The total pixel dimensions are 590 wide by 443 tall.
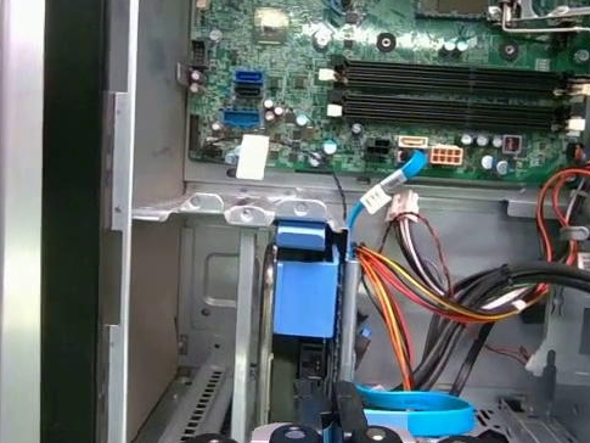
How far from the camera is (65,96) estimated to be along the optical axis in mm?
147

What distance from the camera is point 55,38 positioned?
14.5 centimetres

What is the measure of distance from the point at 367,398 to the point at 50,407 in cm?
13.2

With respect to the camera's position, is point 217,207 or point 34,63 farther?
point 34,63

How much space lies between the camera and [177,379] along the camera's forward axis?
317mm

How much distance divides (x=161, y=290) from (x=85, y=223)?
0.446 feet

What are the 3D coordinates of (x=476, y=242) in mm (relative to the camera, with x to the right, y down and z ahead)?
(118, 14, 313)

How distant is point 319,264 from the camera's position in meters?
0.167

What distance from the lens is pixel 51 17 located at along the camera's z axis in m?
0.145

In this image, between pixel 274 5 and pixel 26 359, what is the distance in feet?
0.977

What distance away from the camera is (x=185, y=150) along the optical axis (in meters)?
0.304

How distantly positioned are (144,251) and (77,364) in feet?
0.312

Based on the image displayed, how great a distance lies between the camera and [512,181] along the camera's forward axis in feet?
0.978

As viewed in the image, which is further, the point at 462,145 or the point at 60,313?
the point at 462,145

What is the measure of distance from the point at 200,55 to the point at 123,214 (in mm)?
165

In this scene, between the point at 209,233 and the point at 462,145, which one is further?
the point at 209,233

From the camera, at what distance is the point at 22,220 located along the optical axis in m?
0.333

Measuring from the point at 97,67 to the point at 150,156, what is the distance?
99 millimetres

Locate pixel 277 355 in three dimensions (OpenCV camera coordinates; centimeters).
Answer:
(-0.6, 4.8, 17.4)

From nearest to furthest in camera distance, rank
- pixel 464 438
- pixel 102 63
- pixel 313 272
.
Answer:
pixel 464 438, pixel 102 63, pixel 313 272

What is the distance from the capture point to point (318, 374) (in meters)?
0.175

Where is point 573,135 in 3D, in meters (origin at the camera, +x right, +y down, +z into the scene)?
(0.169, -0.052, 0.289)

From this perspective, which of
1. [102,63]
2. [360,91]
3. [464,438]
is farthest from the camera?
[360,91]
